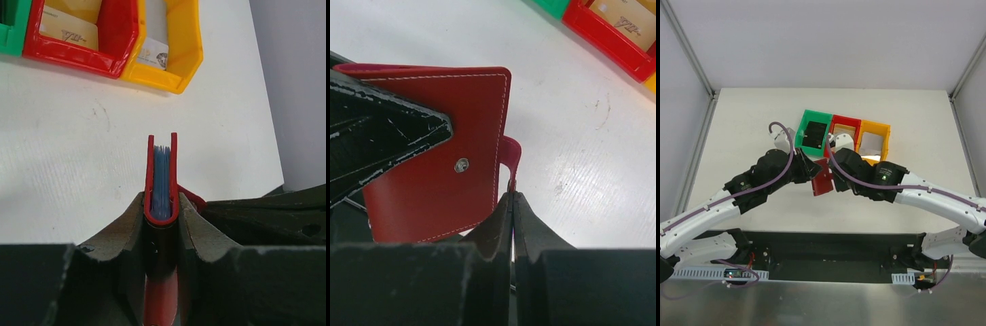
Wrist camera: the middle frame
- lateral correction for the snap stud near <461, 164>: Left
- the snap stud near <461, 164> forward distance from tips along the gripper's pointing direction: 1.1 cm
